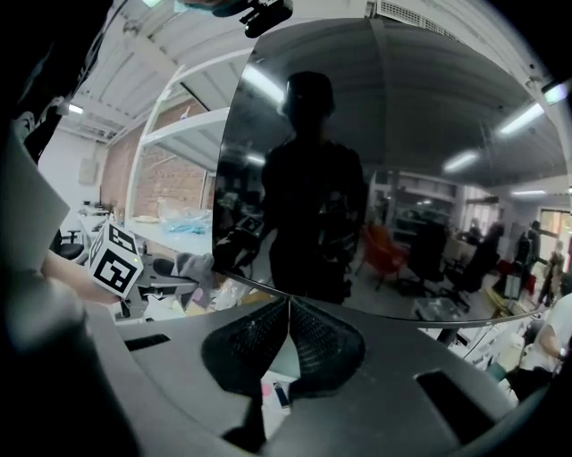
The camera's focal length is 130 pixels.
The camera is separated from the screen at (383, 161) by 15 cm.
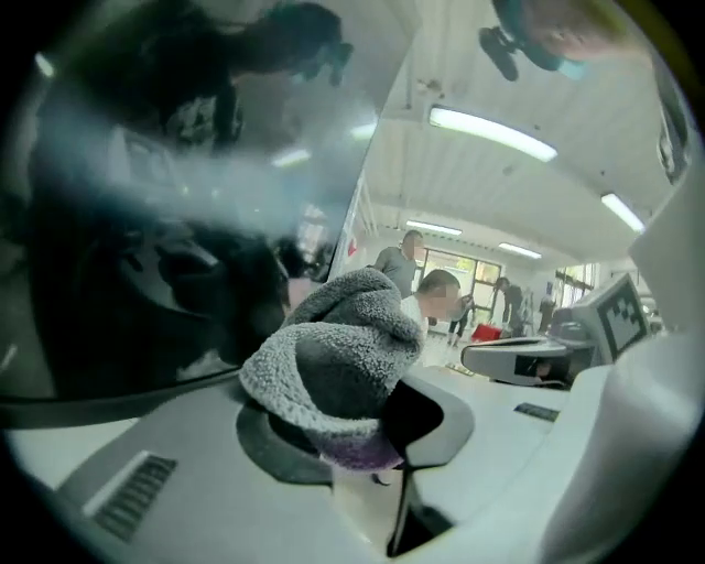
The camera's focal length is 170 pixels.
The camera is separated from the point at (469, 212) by 308 cm.
